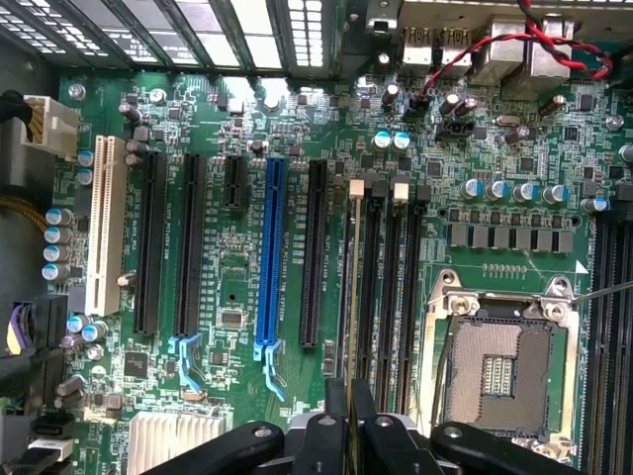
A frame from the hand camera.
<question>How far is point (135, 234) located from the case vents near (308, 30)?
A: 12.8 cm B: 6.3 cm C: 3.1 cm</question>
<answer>A</answer>
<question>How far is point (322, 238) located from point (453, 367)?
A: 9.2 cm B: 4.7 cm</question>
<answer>A</answer>
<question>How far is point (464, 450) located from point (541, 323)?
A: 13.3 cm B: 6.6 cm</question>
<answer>A</answer>
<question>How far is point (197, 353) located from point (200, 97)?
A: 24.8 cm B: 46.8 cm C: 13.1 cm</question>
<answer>C</answer>
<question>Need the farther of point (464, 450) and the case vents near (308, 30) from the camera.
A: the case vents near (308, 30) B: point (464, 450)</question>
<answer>A</answer>
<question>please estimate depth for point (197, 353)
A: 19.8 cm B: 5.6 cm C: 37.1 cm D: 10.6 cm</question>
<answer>A</answer>
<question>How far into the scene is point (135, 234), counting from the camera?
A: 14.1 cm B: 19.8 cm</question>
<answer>B</answer>
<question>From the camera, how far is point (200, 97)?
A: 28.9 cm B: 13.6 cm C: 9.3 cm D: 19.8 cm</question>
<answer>D</answer>
